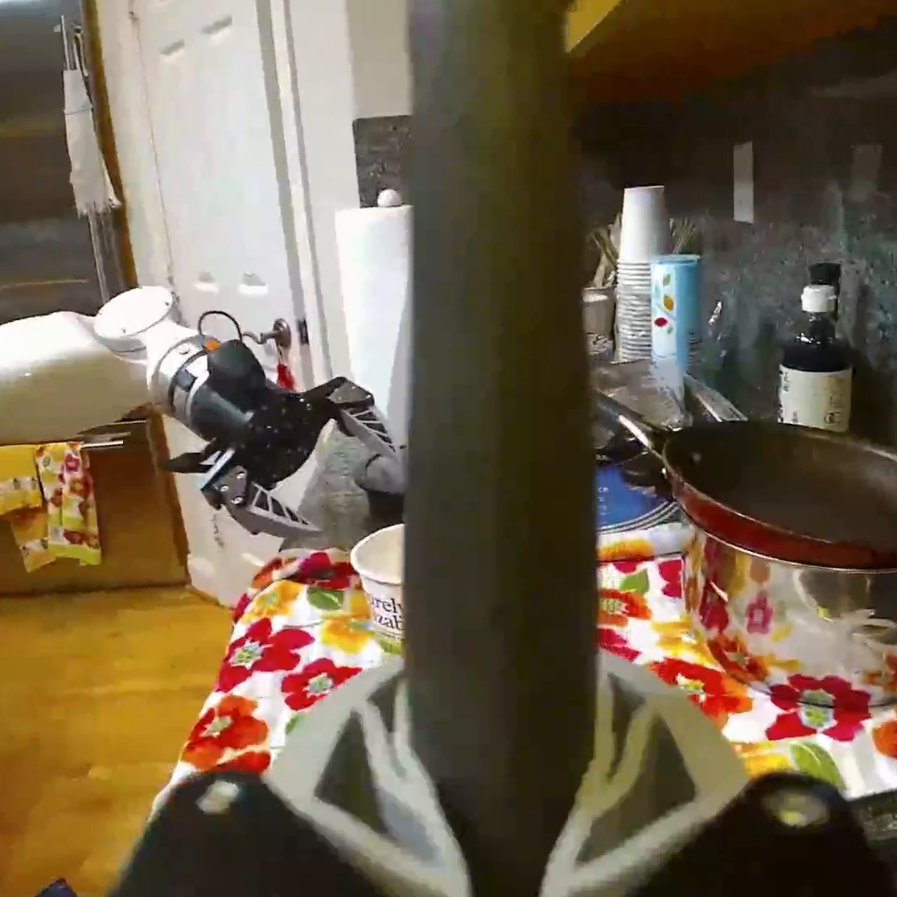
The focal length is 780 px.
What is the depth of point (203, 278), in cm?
197.8
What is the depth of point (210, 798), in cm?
7.8
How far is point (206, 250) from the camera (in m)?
1.933
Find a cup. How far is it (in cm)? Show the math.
Position in the image: (376, 561)
Endpoints: (376, 633), (377, 530)
Size in the image = √((377 - 376)² + (633 - 530)²) = 103 px
Physical size ≈ 6.9 cm
Distance from the camera = focal length × physical size / size in the image = 780 × 6.9 / 103 = 52.3 cm
